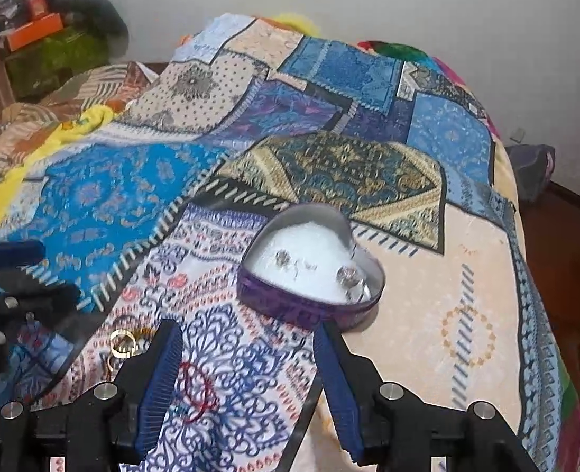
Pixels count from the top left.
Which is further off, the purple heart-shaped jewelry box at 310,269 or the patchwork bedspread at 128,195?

The patchwork bedspread is the farther one.

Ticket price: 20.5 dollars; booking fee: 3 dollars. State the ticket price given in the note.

20.5 dollars

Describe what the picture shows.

A robot gripper is positioned over a patchwork fabric cover, with an open heart-shaped container holding small shiny items and some jewelry-like pieces lying nearby.

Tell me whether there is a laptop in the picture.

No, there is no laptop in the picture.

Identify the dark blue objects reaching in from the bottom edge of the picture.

They are the two fingers of a gripper.

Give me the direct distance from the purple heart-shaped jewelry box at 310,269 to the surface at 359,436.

Roughly 174 mm.

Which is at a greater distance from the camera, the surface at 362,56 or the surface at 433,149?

It would be the surface at 362,56.

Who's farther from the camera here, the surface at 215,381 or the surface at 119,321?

The surface at 119,321 is further away.

